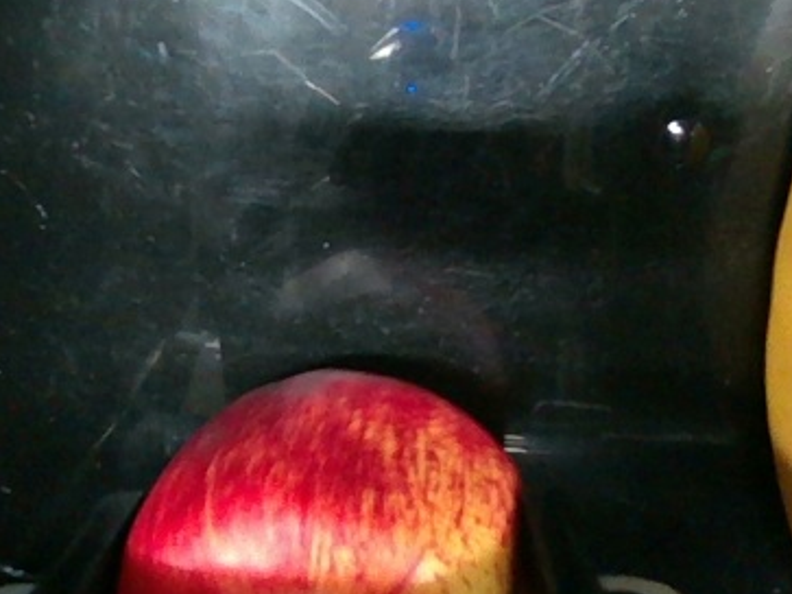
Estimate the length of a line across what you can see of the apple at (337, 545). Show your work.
Actual span ≈ 6.1 cm
Opposite edges: (127, 545), (513, 545)
Span in pixels = 513 − 127 = 386 px
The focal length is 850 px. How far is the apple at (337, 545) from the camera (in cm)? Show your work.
Distance from the camera = focal length × actual span ÷ span in pixels = 850 × 6.1 ÷ 386 = 13.4 cm
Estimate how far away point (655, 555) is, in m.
0.187
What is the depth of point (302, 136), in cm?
17.0
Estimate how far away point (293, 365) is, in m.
0.182
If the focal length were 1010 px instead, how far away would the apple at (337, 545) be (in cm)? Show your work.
Distance from the camera = focal length × actual span ÷ span in pixels = 1010 × 6.1 ÷ 386 = 16.0 cm
